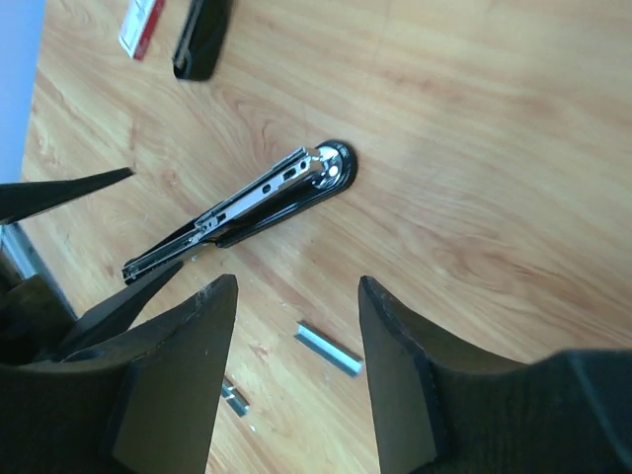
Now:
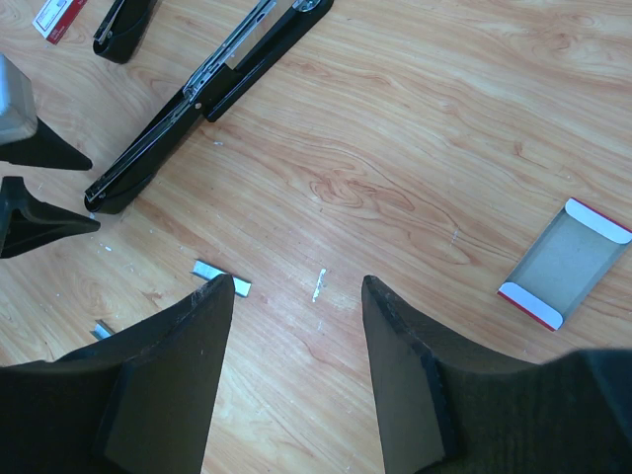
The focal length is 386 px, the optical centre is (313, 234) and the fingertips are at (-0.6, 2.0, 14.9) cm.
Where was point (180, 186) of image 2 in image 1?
[277, 233]
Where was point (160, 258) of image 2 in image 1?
[262, 311]
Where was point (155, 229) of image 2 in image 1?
[255, 279]
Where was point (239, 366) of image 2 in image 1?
[353, 448]
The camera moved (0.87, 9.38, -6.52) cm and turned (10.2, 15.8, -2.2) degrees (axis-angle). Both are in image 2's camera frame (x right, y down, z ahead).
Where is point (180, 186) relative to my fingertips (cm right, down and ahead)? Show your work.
Match in image 1: (277, 233)
Lens distortion: small
Corrected for the turn = (277, 233) rotated by (-10.2, -15.8, 2.2) degrees = (161, 301)
Shift in y = 301 - 186 = 115 px
Pixels from centre = 301 - 234 = 67 px
Depth = (focal length * move down - pixels from centre * move ahead) / shift = (386 * 9.38 - 67 * (-6.52)) / 115 = (3620.68 - (-436.84)) / 115 = 4057.52 / 115 = 35.3 cm
Right of the camera = (x - centre x) * depth / focal length = (180 - 313) * 35.3 / 386 = -12.2 cm
Down from the camera = (y - centre y) * depth / focal length = (186 - 234) * 35.3 / 386 = -4.4 cm
From the fingertips = (right, down, depth) - fingertips = (-12.2, -4.4, 35.3) - (-0.6, 2.0, 14.9) = (-11.6, -6.4, 20.4) cm
If I closed now, would that point be between the fingertips? no
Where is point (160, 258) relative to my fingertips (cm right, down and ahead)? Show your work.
Match in image 1: (262, 311)
Lens distortion: small
Corrected for the turn = (262, 311) rotated by (-10.2, -15.8, 2.2) degrees = (135, 392)
Shift in y = 392 - 258 = 134 px
Pixels from centre = 392 - 234 = 158 px
Depth = (focal length * move down - pixels from centre * move ahead) / shift = (386 * 9.38 - 158 * (-6.52)) / 134 = (3620.68 - (-1030.16)) / 134 = 4650.84 / 134 = 34.7 cm
Right of the camera = (x - centre x) * depth / focal length = (160 - 313) * 34.7 / 386 = -13.8 cm
Down from the camera = (y - centre y) * depth / focal length = (258 - 234) * 34.7 / 386 = 2.2 cm
From the fingertips = (right, down, depth) - fingertips = (-13.8, 2.2, 34.7) - (-0.6, 2.0, 14.9) = (-13.2, 0.2, 19.8) cm
If I closed now, would that point be between the fingertips? no
